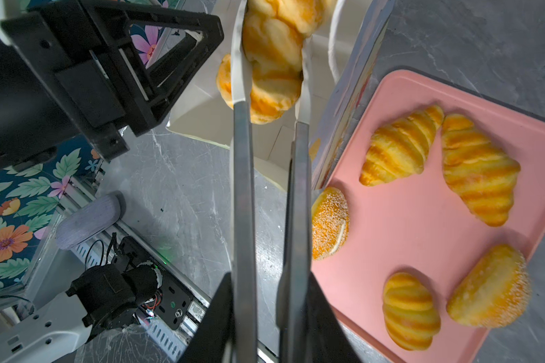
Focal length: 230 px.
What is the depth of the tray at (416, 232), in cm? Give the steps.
True span ≈ 38.4 cm
Edge pixels: (366, 341), (492, 102)
Span in the image = sqrt((492 - 366)^2 + (341 - 102)^2) = 270 px
Distance from the camera = focal length * true span / span in the image = 230 * 38.4 / 270 = 32.7 cm
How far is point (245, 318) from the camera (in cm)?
6.5
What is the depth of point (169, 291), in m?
0.443
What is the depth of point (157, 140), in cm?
50.6
